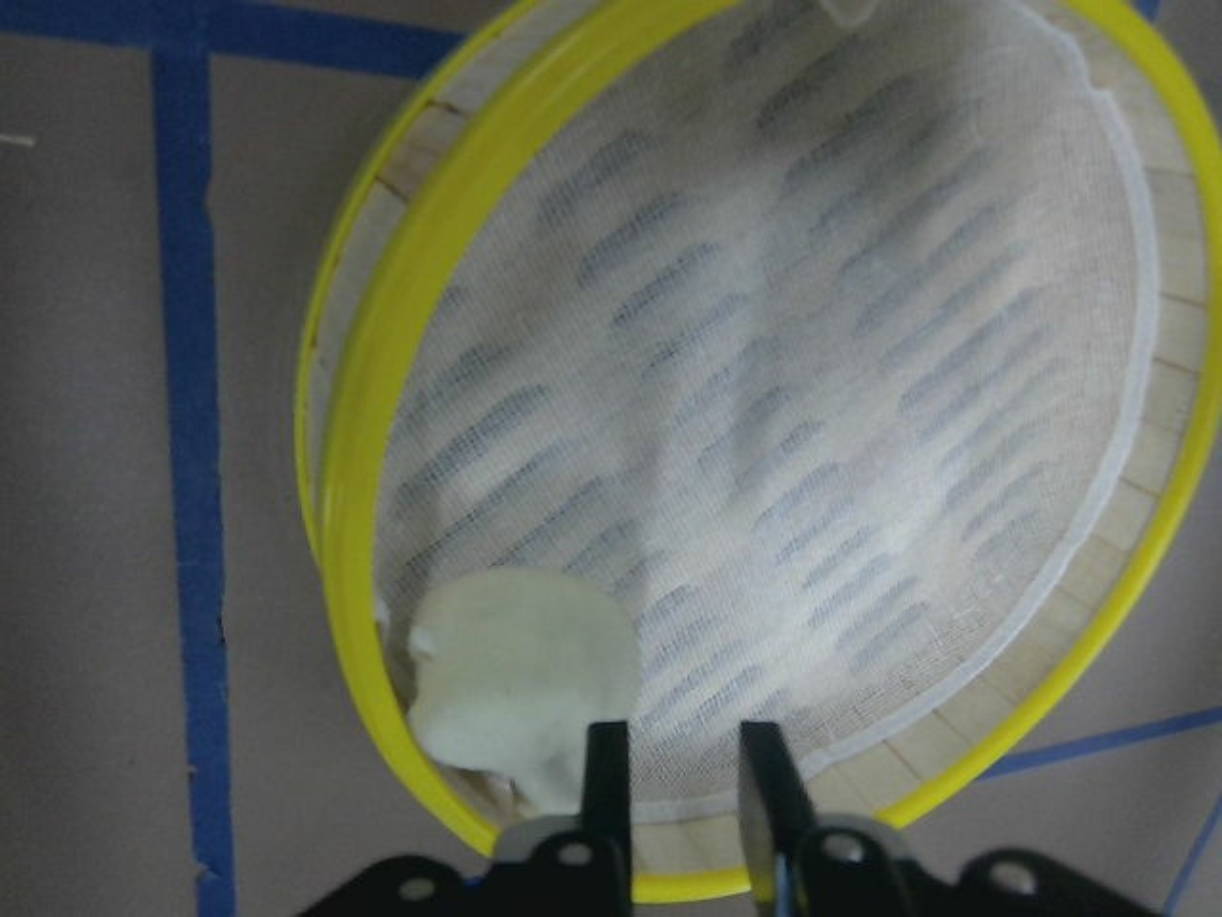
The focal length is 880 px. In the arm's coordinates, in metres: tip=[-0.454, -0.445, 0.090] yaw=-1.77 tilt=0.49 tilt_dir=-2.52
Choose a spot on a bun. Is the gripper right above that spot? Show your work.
Bun: pixel (518, 682)
Where the gripper would land: (581, 614)
Offset right in the image: about -0.019 m
Offset up in the image: about -0.006 m
Image right, in the arm's axes = (cos(yaw), sin(yaw)) = (cos(-1.77), sin(-1.77)) = (-0.198, -0.980)
Image up, in the arm's axes = (-sin(yaw), cos(yaw)) = (0.980, -0.198)
Move = offset right * image right + offset up * image up = -0.019 * (-0.198, -0.980) + (-0.006) * (0.980, -0.198) = (-0.002, 0.020) m
Target = tip + move = (-0.454, -0.445) + (-0.002, 0.020) = (-0.456, -0.425) m
Length of the move = sqrt((-0.002)^2 + 0.020^2) = 0.02010 m
Lined up (within 0.02 m)? 0.02010 >= 0.02, so no
